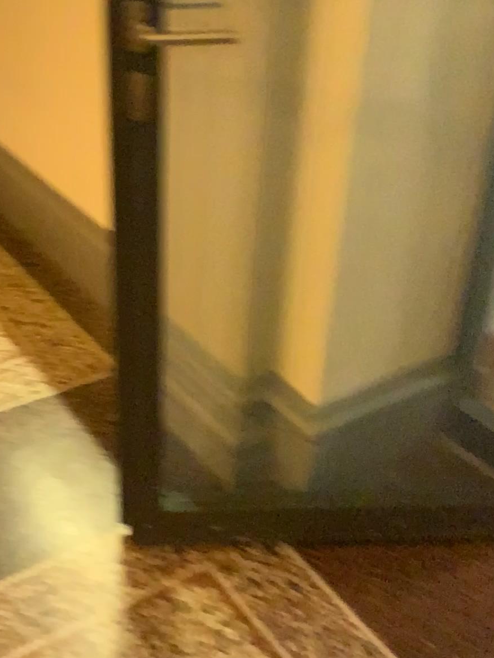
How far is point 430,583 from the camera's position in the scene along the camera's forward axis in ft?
5.98

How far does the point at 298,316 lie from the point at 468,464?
21.5 inches

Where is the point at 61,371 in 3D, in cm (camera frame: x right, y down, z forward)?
(-49, 11, 236)

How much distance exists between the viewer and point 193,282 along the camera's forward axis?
206 centimetres

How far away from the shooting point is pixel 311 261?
1800 millimetres

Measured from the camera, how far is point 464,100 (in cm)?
179

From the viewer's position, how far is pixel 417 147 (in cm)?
177

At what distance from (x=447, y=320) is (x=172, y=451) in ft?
2.30

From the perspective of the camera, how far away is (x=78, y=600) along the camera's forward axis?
1.72 metres

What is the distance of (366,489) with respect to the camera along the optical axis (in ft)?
6.26

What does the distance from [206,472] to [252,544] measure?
188 millimetres

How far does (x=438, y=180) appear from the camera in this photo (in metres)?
1.86

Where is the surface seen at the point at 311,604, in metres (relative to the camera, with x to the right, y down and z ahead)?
(0.13, 0.54, 1.76)

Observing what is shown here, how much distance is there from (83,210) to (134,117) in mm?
1324

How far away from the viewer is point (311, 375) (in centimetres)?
191

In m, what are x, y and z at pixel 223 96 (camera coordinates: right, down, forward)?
(-0.05, -0.47, 1.79)
